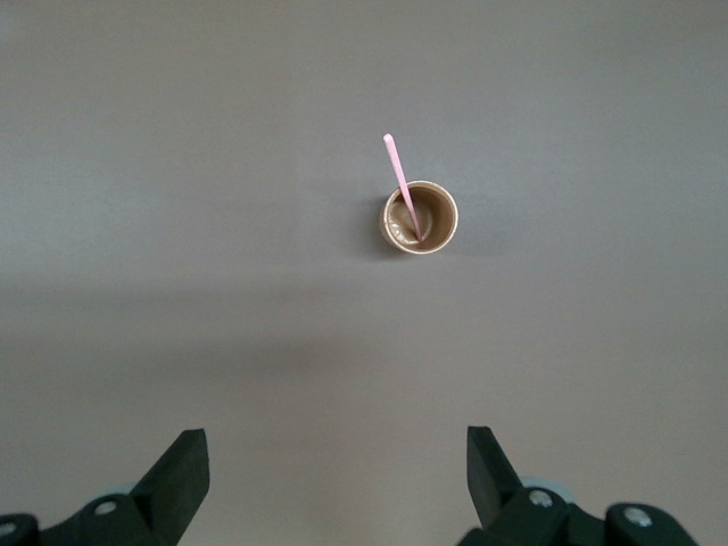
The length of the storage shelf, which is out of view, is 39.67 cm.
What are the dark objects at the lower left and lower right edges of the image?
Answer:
Gripper fingers
How far off is pixel (311,236) from whoever took this picture? (Unit: centimetres) No need to be exact. Answer in a sentence.
Answer:
It's roughly 60 centimetres from the lens.
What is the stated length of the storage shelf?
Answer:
The storage shelf is stated to be 39.67 cm long.
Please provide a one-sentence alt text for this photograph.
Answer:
A cup holding a pink stick stands on a plain grey surface, with two dark gripper fingers visible at the bottom.
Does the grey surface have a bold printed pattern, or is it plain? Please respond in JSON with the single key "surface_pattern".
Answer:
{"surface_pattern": "plain"}
depth check: pixel (416,147) vs the point at (402,182), which is farther
Answer in a sentence.
Answer:
I'd go with pixel (416,147).
